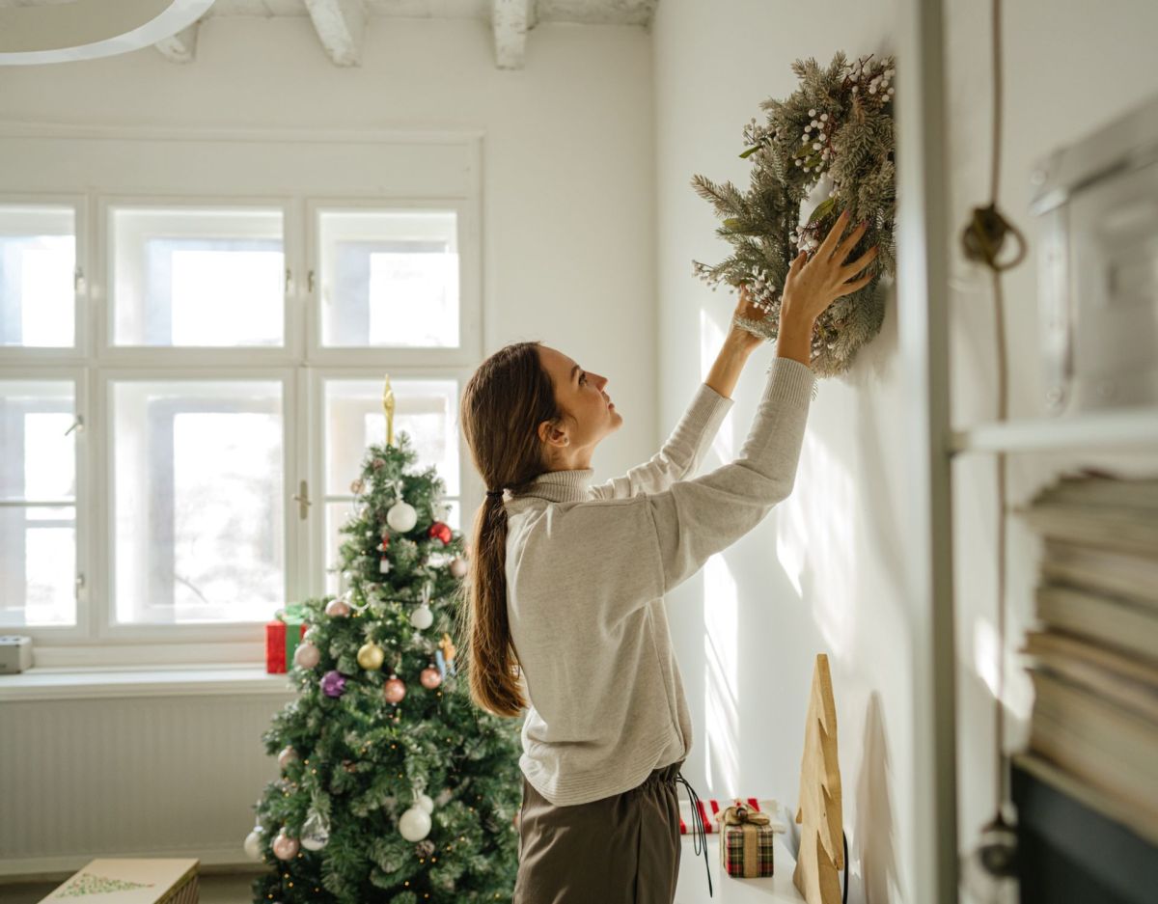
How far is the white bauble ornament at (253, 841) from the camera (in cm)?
217.8
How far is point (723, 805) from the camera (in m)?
1.604
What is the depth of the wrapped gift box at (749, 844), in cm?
139.4
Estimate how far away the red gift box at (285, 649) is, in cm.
279.7
